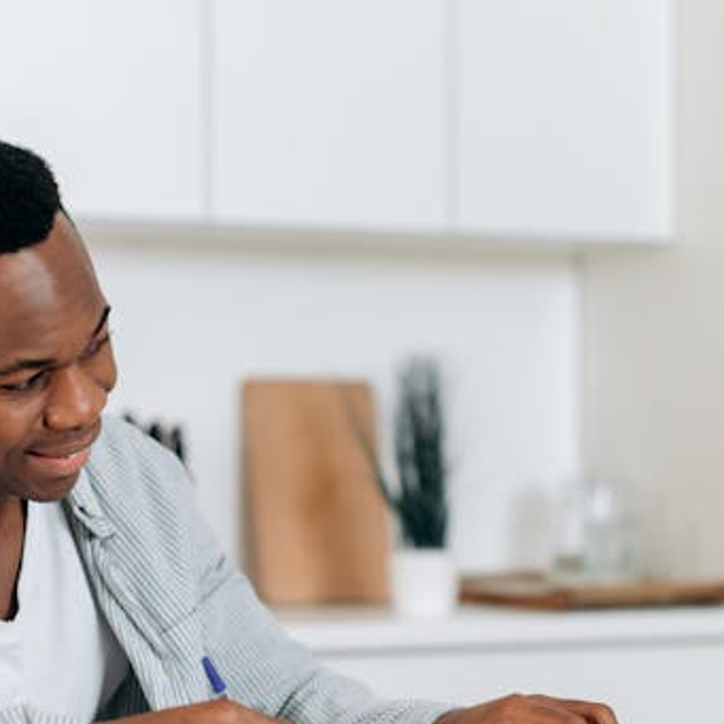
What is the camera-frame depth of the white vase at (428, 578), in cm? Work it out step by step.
Edges: (423, 549), (423, 618)
Actual size across the line of sight ≈ 11.8 cm
Size in pixels = 618 - 549 = 69 px
Focal length ≈ 1800 px
Distance = focal length · actual size / size in pixels = 1800 · 11.8 / 69 = 307.8 cm
